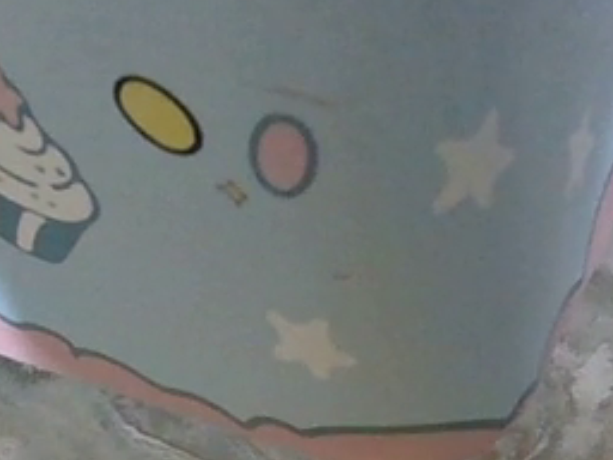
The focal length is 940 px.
### If you stretched a string from the point at (513, 377) straight to the point at (341, 418), how long would it be?
The 3D distance between the point at (513, 377) and the point at (341, 418) comes to 0.014 m.

### What distance separates the point at (369, 389) from the camera?
Looking through the camera, the point at (369, 389) is about 0.072 m away.

### Tell me the distance from the camera to the point at (482, 339).
From the viewpoint of this photo, the point at (482, 339) is 0.070 m away.

### How much distance separates the camera from the point at (140, 310)?
From the lens, the point at (140, 310) is about 0.077 m away.

### Work out how far the point at (482, 339) is from the point at (425, 197).
Straight-line distance, the point at (482, 339) to the point at (425, 197): 0.015 m.

### Say the depth of the point at (425, 197).
Seen from the camera, the point at (425, 197) lies at a depth of 0.060 m.

### How far away does the point at (513, 377) sit from the point where this was shot?
Along the camera's viewing axis, the point at (513, 377) is 0.075 m out.

